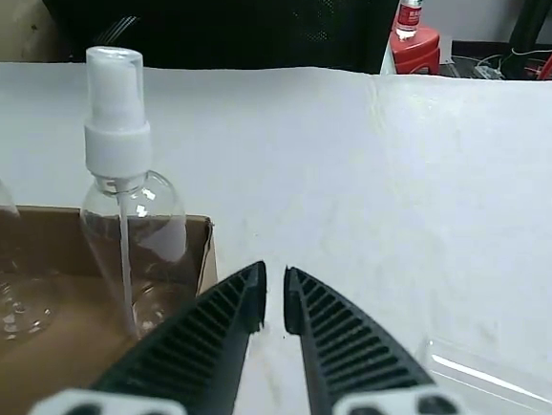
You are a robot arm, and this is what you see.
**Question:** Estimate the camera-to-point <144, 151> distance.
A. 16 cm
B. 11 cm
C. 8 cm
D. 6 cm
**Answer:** A.

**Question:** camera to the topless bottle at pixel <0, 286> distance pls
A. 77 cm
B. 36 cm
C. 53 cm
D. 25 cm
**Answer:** D.

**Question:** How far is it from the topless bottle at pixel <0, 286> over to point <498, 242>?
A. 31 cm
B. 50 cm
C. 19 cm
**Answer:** A.

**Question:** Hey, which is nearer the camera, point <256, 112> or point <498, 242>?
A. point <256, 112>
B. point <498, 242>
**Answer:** B.

